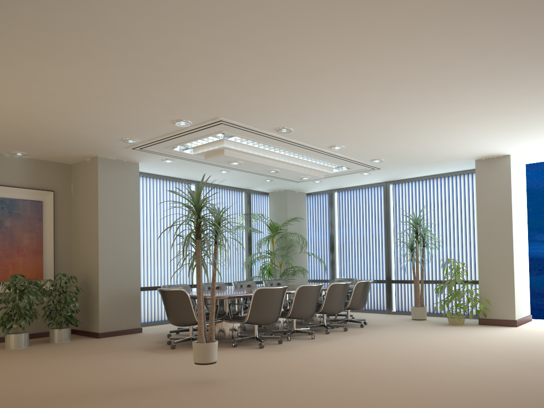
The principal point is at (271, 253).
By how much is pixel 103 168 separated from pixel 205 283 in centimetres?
267

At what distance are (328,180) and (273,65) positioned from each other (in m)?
6.16

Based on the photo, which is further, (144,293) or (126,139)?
(144,293)

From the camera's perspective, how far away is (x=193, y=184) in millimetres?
10324

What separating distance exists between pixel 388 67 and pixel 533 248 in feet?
104

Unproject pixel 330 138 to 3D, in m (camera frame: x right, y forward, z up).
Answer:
(0.87, 7.02, 1.73)

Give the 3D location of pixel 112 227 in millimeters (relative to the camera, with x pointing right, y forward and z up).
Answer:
(-2723, 7990, 456)

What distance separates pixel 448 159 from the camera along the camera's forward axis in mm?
8558

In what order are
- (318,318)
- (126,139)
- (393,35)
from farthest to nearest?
(318,318) → (126,139) → (393,35)

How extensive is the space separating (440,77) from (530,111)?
1910 millimetres

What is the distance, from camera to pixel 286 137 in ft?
22.7

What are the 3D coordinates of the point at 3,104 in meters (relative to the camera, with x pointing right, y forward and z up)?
(-3.08, 5.36, 1.71)

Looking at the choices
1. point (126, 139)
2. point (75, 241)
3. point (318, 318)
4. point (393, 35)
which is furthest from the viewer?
point (318, 318)

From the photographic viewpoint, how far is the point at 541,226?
31.3 meters

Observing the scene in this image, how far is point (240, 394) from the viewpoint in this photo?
4.16 metres

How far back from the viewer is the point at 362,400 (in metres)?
3.91

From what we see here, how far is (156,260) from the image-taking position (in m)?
9.56

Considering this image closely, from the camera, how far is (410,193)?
1050 cm

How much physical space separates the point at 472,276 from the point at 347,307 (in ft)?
10.1

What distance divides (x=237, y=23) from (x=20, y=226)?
18.9ft

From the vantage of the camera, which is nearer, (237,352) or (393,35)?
(393,35)

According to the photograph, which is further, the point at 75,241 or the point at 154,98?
the point at 75,241

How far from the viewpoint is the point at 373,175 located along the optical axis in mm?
9944
